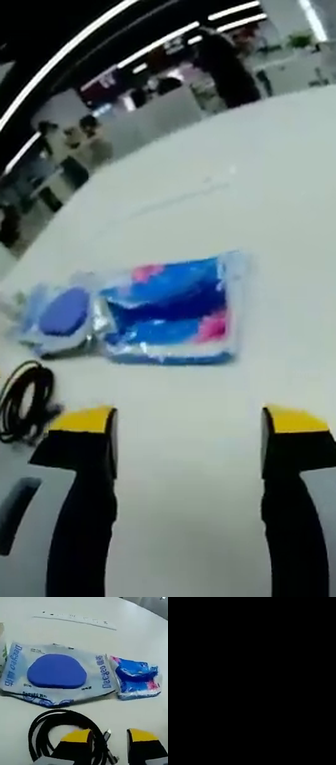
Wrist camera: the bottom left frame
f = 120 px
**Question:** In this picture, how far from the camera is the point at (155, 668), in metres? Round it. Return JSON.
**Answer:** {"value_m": 0.26}

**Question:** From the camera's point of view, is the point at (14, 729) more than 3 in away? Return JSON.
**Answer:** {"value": true}

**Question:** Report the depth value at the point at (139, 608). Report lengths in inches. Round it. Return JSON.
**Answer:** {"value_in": 30}

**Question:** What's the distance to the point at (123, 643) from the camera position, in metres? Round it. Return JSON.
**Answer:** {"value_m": 0.35}

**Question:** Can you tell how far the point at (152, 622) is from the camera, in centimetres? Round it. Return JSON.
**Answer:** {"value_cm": 62}

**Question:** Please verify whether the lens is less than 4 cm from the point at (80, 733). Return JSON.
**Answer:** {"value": false}

